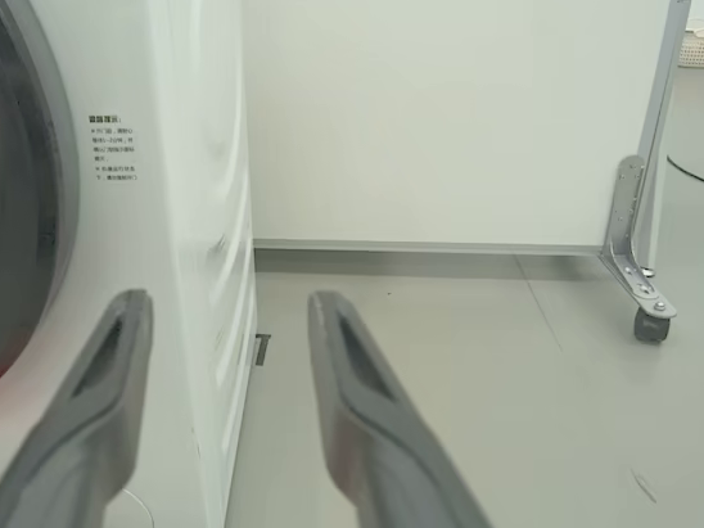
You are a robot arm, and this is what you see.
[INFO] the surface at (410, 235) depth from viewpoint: 44 inches
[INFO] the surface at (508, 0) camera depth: 38 inches
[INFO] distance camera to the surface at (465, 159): 42 inches
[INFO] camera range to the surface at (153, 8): 15 inches
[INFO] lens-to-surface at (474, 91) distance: 40 inches
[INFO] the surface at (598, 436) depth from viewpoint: 32 inches
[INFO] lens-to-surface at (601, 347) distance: 39 inches
